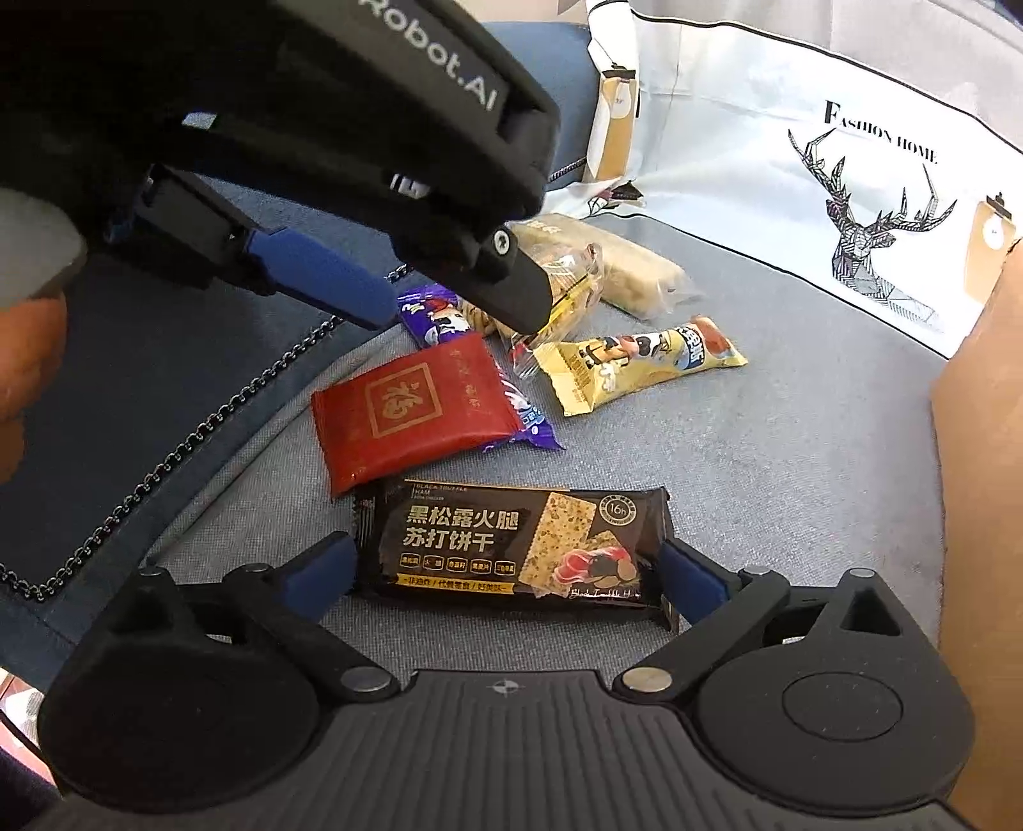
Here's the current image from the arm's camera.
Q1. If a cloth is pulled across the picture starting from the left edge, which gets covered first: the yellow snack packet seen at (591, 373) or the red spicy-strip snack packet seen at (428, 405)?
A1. the red spicy-strip snack packet

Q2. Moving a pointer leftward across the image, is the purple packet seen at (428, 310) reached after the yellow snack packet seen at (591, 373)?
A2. yes

